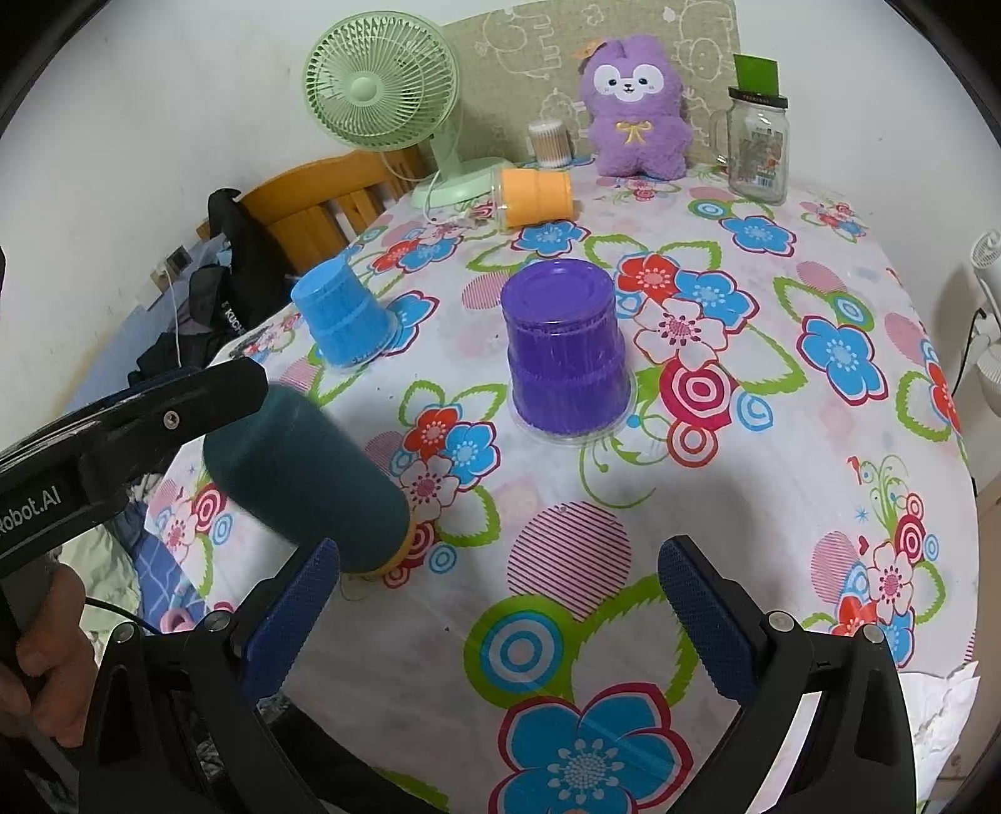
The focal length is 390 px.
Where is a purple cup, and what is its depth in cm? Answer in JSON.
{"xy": [571, 382], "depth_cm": 17.9}
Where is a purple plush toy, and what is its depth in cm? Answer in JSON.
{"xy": [648, 131], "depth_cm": 34.4}
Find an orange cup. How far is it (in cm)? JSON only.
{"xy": [526, 196], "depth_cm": 33.3}
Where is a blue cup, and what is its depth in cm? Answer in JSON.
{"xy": [349, 323], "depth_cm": 27.8}
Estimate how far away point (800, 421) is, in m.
0.175
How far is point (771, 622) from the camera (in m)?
0.061
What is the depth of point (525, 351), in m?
0.177
